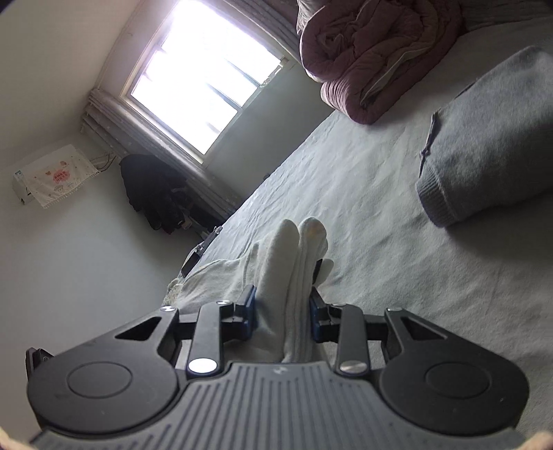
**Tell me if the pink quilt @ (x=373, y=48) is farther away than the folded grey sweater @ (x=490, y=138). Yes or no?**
Yes

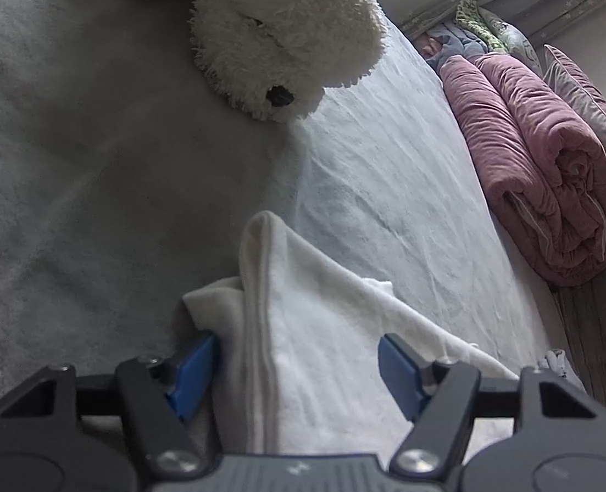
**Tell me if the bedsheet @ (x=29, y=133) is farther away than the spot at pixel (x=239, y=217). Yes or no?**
No

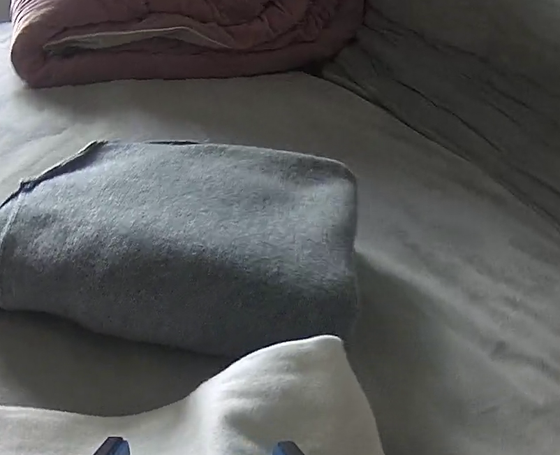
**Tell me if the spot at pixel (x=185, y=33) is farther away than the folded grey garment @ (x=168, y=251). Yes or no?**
Yes

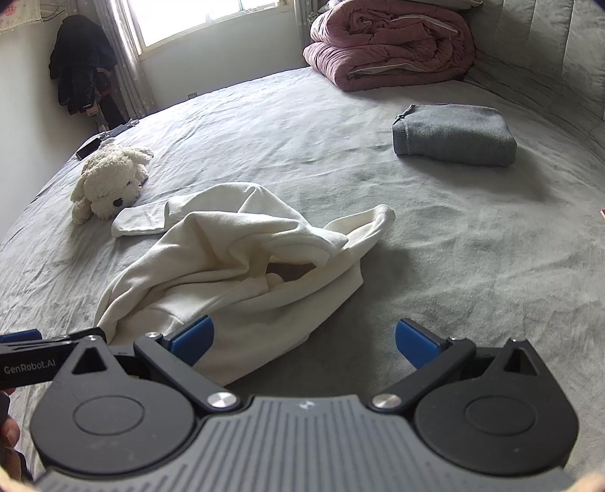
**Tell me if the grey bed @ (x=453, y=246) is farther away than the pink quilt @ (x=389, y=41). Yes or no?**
No

